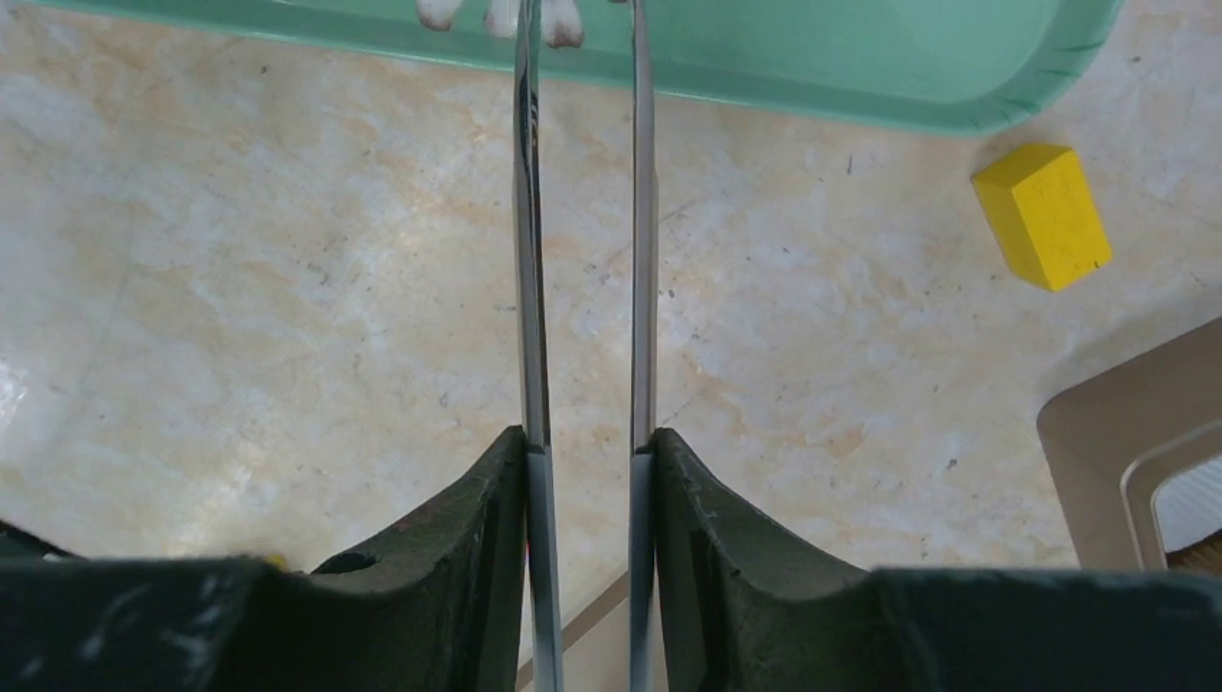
Query: To reach the yellow block at (1032, 188), which vertical direction in the picture must the tray at (935, 65) travel?
a: down
b: up
Result: a
Query: Considering only horizontal position, should the tray at (935, 65) be moved right or left to be centred in the frame?
a: right
b: left
Result: b
Query: Please say which way the yellow block at (1032, 188) must be moved horizontally for it to be centred in this photo.
a: left
b: right
Result: a
